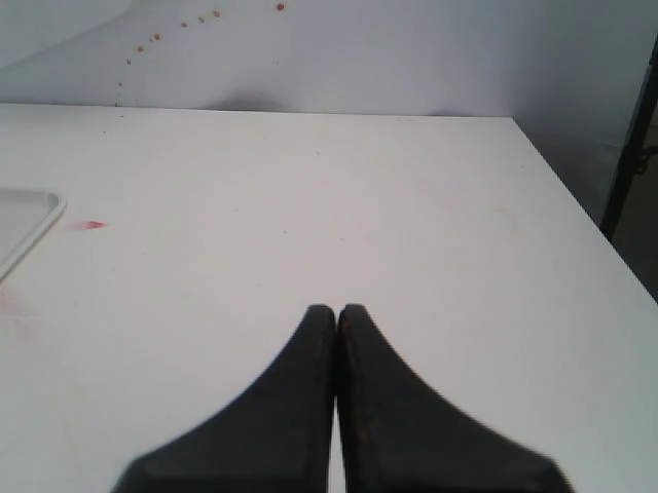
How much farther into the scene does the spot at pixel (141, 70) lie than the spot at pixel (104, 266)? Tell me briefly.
Something like 0.269 m.
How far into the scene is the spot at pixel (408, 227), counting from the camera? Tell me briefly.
About 0.492 m.
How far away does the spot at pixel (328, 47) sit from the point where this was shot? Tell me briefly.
Around 0.696 m.
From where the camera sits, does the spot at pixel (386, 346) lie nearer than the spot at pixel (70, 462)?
yes
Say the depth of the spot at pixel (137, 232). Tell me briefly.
Somewhere near 0.467 m.
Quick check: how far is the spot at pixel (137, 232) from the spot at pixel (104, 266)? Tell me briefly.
The distance is about 0.052 m.
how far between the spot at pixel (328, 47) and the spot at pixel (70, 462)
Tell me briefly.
About 0.577 m.
